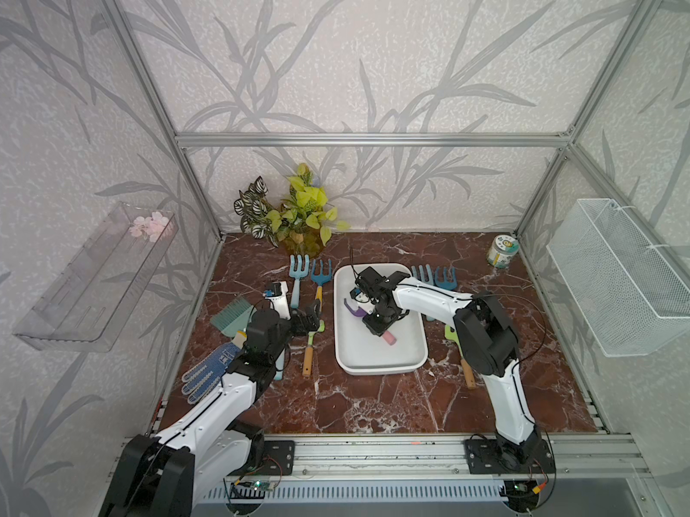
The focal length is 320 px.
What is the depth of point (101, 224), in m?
0.71
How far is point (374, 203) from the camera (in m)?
1.18
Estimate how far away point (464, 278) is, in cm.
109.8
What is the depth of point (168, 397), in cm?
85.5
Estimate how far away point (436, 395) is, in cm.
84.8
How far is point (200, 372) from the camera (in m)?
0.88
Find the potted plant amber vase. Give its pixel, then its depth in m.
(299, 221), 1.025 m
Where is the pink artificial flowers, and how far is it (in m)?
(152, 227), 0.781 m
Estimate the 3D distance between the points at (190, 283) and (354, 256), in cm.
57.8
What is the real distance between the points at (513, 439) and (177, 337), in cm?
95.8
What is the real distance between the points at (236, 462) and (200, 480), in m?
0.13
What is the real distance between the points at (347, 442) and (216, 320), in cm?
52.0
